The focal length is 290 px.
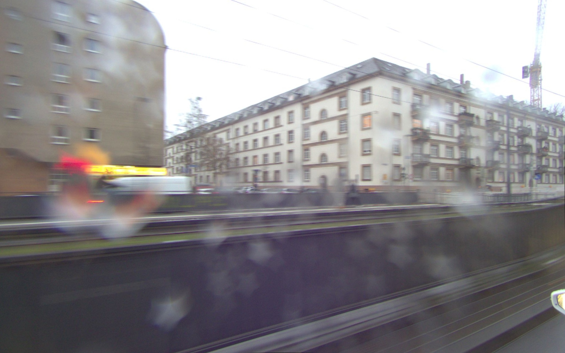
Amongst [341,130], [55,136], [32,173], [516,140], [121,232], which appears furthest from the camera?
[516,140]

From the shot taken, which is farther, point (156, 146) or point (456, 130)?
point (456, 130)

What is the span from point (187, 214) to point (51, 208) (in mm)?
4902

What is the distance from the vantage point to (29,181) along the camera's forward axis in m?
26.1

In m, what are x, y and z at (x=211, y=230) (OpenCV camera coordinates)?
(-2.44, 1.66, 9.64)

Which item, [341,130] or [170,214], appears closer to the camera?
[170,214]

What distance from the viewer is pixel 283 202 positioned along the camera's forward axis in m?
15.2

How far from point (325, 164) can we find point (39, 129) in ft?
106

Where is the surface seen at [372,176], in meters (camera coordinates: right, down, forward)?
(10.95, -0.30, 36.16)

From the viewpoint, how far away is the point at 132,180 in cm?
2045

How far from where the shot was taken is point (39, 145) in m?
25.5

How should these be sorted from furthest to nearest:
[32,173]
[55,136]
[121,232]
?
[55,136]
[32,173]
[121,232]

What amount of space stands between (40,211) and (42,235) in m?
2.71

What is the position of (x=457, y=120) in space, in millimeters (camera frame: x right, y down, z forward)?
(25919, -8346, 43561)

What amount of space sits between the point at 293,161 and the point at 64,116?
1202 inches

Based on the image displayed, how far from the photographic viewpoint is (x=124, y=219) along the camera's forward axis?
9.54 m

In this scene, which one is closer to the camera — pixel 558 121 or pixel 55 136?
pixel 55 136

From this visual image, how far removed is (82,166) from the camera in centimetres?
2809

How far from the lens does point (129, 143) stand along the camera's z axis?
1143 inches

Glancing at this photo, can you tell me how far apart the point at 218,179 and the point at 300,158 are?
29.4 meters

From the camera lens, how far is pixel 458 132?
43.2 meters

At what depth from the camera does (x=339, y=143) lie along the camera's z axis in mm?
40542

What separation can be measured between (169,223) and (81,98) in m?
24.2
